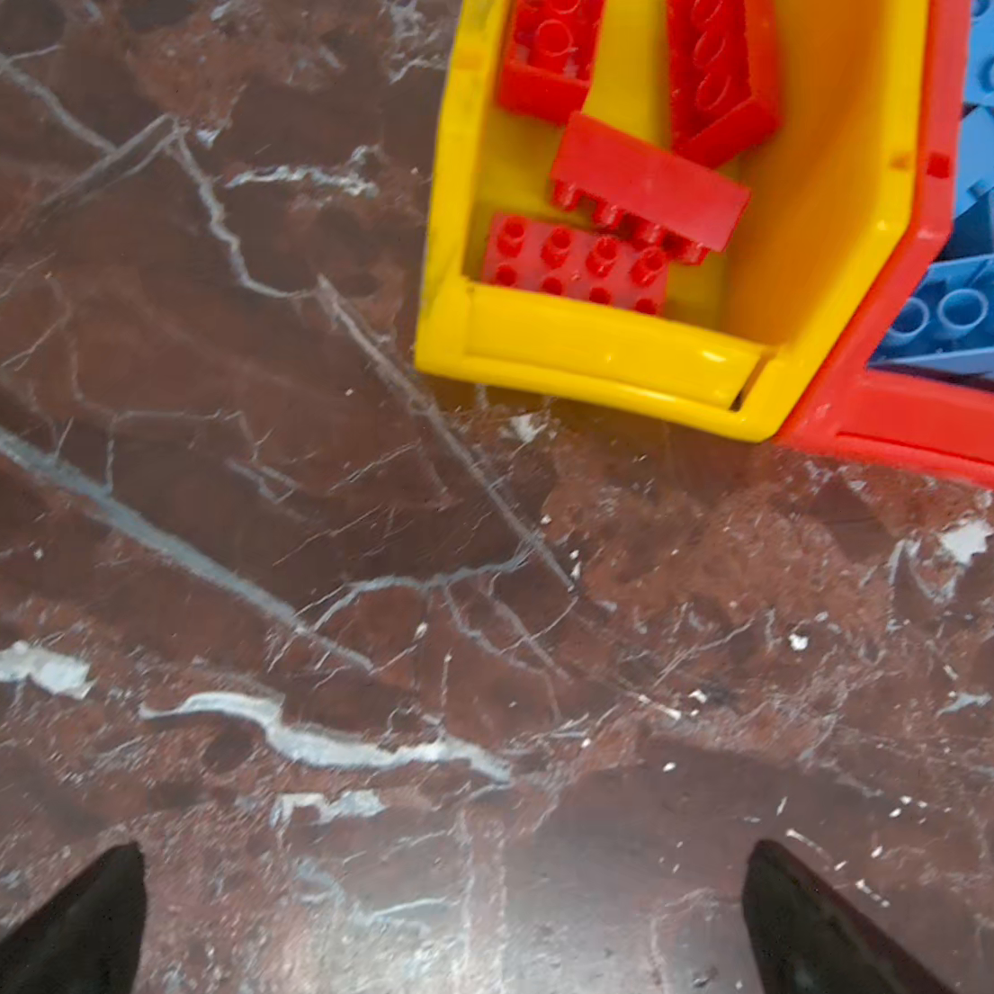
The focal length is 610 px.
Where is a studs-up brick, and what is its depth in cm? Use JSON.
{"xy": [724, 54], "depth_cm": 21.2}
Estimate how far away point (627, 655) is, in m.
0.217
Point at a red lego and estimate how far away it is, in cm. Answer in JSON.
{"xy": [562, 260], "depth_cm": 20.5}
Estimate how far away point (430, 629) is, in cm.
21.3
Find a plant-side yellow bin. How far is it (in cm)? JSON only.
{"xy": [718, 365], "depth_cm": 18.6}
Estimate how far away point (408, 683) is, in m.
0.210
